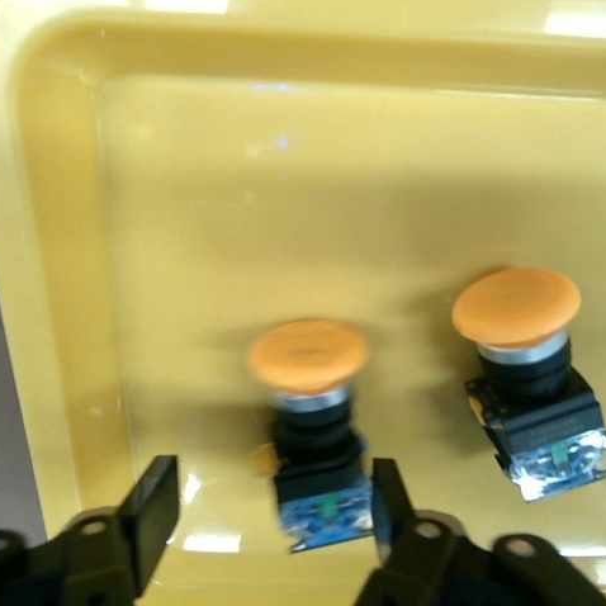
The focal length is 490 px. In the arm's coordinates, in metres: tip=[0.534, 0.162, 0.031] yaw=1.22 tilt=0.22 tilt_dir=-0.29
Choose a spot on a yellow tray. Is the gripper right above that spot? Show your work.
Yellow tray: pixel (204, 169)
Spot straight below the gripper: (279, 469)
Offset right in the image ≈ -0.022 m
Offset up in the image ≈ 0.099 m
Image right, in the arm's axes = (cos(yaw), sin(yaw)) = (cos(1.22), sin(1.22)) = (0.344, 0.939)
Image up, in the arm's axes = (-sin(yaw), cos(yaw)) = (-0.939, 0.344)
Move = offset right × image right + offset up × image up = -0.022 × (0.344, 0.939) + 0.099 × (-0.939, 0.344) = (-0.101, 0.013) m
New position = tip + move = (0.534, 0.162) + (-0.101, 0.013) = (0.433, 0.175) m
Length of the move = √((-0.101)² + 0.013²) = 0.102 m
Lined up (within 0.02 m)? 0.102 ≥ 0.02, so no
